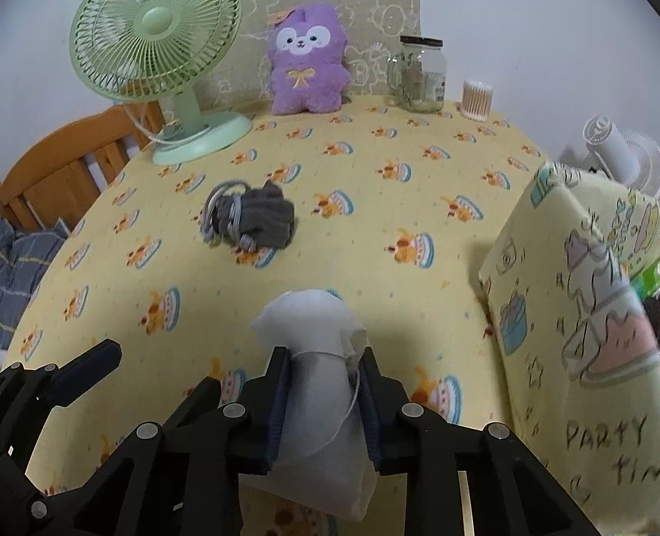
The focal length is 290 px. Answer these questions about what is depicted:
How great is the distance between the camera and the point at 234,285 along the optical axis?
19.3 centimetres

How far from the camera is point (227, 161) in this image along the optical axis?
0.33 meters

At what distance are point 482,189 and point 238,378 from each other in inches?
10.86

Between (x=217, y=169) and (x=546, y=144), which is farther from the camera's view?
(x=546, y=144)

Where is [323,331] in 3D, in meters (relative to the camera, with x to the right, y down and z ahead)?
(-0.002, 0.024, 0.107)

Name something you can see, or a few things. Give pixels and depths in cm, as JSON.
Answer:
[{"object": "yellow cake-print tablecloth", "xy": [370, 226], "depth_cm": 22.6}, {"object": "white cloth drawstring pouch", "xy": [320, 379], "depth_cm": 9.6}]

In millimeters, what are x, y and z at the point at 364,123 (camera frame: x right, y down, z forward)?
(51, -214, 386)

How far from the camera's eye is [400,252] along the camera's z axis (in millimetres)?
204

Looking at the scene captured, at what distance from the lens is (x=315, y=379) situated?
9.6 centimetres

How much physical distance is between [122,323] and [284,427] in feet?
0.54

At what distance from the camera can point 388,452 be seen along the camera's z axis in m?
0.06

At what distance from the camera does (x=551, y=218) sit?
93 millimetres

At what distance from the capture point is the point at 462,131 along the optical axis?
369mm

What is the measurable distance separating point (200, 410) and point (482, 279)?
170 millimetres

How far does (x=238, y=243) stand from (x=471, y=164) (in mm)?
273

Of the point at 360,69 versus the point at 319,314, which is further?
the point at 360,69

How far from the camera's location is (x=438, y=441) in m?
0.06

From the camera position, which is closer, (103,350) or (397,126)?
(103,350)
